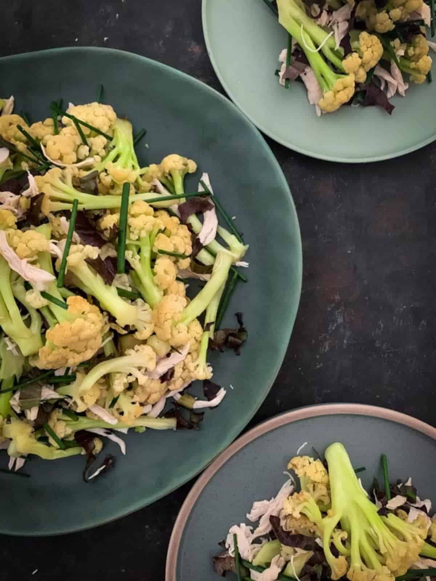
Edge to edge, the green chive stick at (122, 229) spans 0.004 m.
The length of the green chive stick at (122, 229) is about 0.050 m.
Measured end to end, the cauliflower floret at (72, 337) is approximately 0.042 m.
